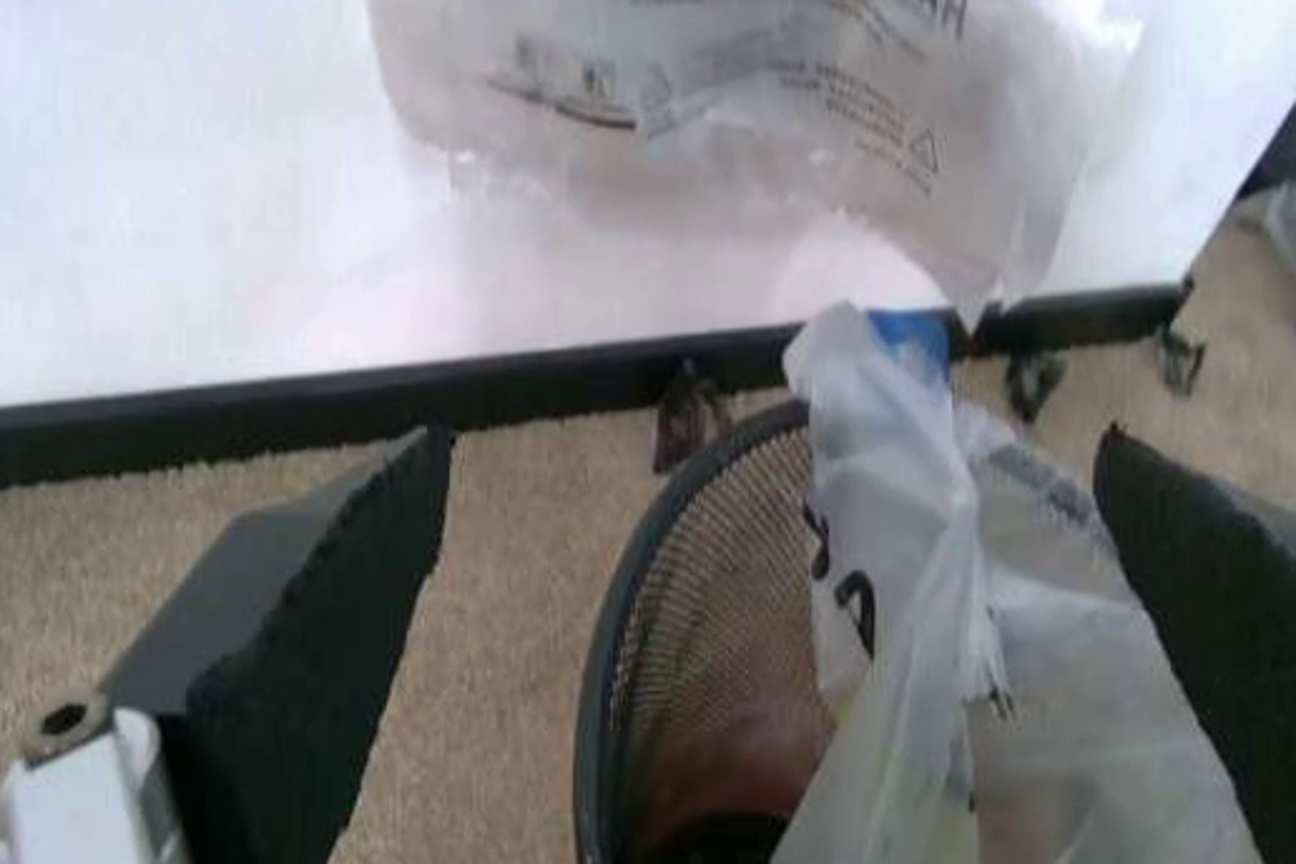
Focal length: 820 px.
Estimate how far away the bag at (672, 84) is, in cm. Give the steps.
True size ~ 31.8 cm
Opposite edges: (385, 84), (1116, 84)
Size in pixels = 1116 - 385 = 731 px
Distance from the camera = focal length * true size / size in pixels = 820 * 31.8 / 731 = 35.7 cm
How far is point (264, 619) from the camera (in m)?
0.080
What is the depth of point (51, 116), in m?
0.373
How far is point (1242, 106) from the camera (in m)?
0.632
